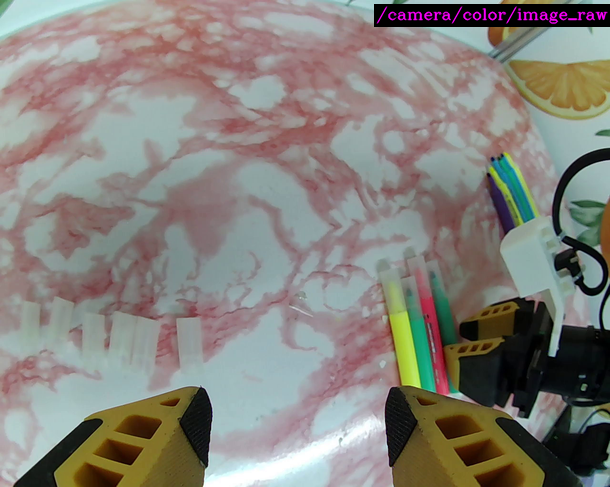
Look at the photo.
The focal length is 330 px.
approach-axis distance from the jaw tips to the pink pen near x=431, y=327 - 12.1 cm
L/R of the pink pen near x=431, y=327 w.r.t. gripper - Right
